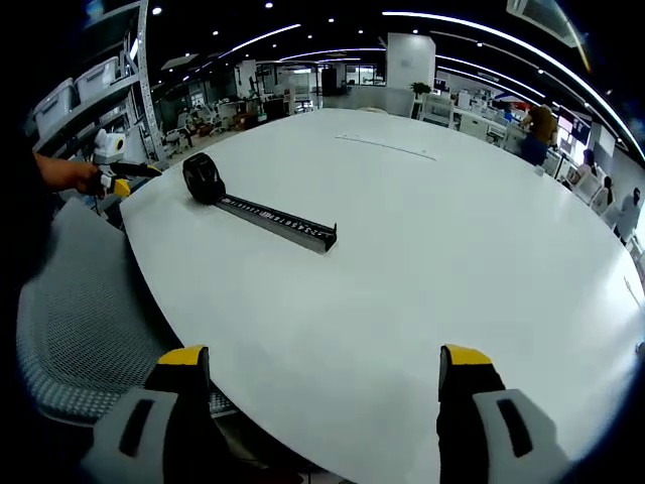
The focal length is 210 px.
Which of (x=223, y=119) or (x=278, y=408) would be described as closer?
(x=278, y=408)

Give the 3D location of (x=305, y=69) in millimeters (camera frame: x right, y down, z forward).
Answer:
(-561, -4859, 4219)

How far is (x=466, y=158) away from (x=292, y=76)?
587.3 cm

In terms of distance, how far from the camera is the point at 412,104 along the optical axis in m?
0.975

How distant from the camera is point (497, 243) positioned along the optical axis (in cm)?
24.2

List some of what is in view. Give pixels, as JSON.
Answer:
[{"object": "grey mesh chair seat", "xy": [71, 304]}]

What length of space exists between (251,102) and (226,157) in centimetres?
480.1

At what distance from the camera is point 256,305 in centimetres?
19.3

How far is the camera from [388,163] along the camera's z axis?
42.1cm

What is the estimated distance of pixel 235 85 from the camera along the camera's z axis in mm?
3895

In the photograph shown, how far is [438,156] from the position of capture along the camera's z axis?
475 mm

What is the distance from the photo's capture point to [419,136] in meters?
0.616

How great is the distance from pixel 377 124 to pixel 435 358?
82.3 cm

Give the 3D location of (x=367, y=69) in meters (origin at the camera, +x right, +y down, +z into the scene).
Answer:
(1.100, -4.851, 4.149)

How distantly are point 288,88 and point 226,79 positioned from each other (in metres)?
1.718

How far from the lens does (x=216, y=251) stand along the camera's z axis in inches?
9.75

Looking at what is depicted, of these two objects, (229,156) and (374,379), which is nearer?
(374,379)

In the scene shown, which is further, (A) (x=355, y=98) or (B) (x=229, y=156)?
(A) (x=355, y=98)
